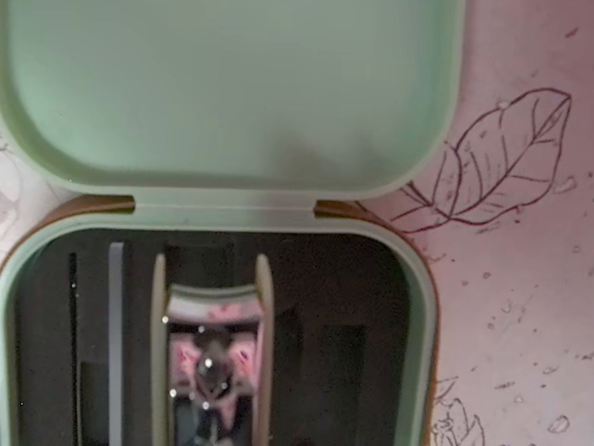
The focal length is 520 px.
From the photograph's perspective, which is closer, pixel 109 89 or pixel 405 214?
pixel 109 89

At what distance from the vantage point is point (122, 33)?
0.395 feet

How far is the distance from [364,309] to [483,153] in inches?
2.02

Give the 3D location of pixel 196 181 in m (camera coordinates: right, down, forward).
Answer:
(-0.027, -0.010, 0.132)

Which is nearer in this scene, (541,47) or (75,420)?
(75,420)

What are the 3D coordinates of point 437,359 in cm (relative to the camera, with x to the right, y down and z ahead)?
(3.6, 3.4, 14.9)

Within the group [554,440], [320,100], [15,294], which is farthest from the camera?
[554,440]

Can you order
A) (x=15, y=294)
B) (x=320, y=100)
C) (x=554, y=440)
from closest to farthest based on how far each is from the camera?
(x=15, y=294) → (x=320, y=100) → (x=554, y=440)

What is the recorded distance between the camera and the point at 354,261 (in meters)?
0.140

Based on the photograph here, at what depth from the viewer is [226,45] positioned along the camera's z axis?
0.418 feet

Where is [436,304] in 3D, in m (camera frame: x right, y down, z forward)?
(0.036, 0.020, 0.148)

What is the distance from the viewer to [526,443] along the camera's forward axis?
178 mm

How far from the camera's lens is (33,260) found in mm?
116

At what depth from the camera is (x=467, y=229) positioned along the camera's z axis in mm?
156

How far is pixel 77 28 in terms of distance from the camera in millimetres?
118

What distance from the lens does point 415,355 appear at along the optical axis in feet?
0.477

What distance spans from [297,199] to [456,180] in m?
0.046

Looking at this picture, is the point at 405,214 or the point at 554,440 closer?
the point at 405,214

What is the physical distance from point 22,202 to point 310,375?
8.7 cm

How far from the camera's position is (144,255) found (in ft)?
0.409

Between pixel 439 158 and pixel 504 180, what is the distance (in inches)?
0.79

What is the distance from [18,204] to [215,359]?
3.08 inches

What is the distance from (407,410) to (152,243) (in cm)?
8.0
